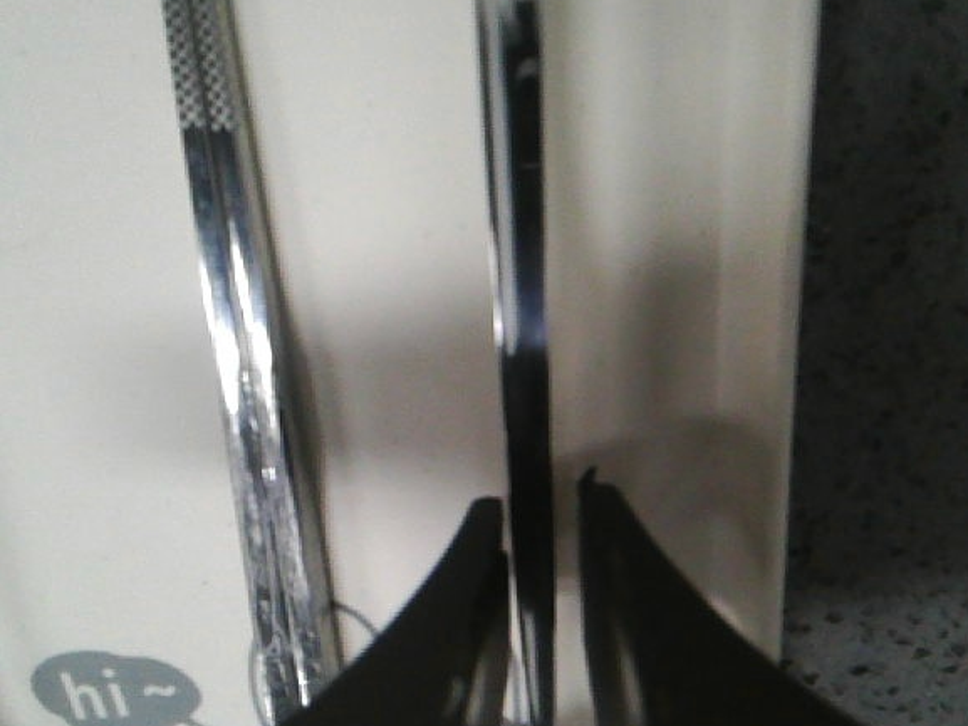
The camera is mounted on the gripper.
From the wrist camera, does the tray located at (x=670, y=198) show up left or right of the gripper? That's right.
From the wrist camera, does the chopsticks located at (x=235, y=332) show up left or right of the gripper? That's left.
The chopsticks located at (x=235, y=332): how far in front of the fingers, along the direction the hand points (mm)? Estimated 21 millimeters.
The thin spoon handle located at (x=515, y=248), left or right of the fingertips, and how much (mm)? 5 millimeters to the left, more or less.
How far forward of the tool tip is the thin spoon handle located at (x=515, y=248), along the tool axis (mm)? 14 millimeters.
